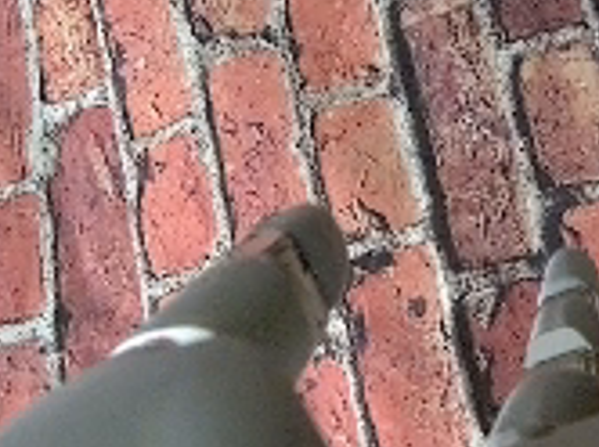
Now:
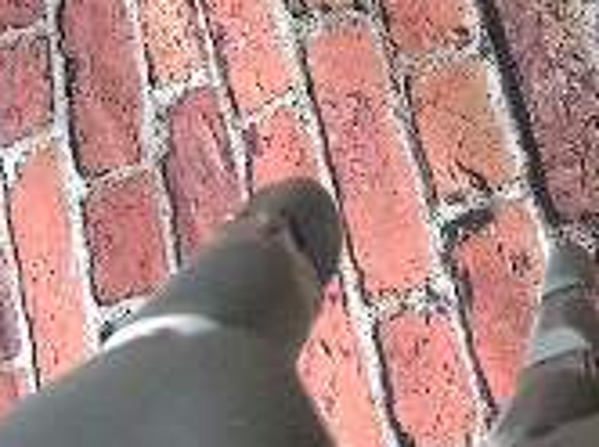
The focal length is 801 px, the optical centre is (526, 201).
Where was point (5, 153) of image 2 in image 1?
out of view
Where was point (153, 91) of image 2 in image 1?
[43, 108]
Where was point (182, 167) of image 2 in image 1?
[68, 189]
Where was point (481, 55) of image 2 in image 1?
[390, 95]
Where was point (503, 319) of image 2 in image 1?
[396, 365]
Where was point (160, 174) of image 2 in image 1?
[44, 196]
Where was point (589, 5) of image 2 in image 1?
[502, 52]
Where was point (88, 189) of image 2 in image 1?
out of view
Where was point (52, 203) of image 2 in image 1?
out of view
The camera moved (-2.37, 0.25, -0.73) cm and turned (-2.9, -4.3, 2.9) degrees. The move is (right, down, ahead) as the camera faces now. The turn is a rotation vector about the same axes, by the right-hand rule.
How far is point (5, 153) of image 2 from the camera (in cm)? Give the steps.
Match in image 1: out of view, so can't triangulate
Estimated depth ≈ 63.5 cm
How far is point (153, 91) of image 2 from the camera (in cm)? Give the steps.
Match in image 1: (43, 108)
Lens distortion: small, but non-square pixels can throw off triangulation
Estimated depth ≈ 61.4 cm
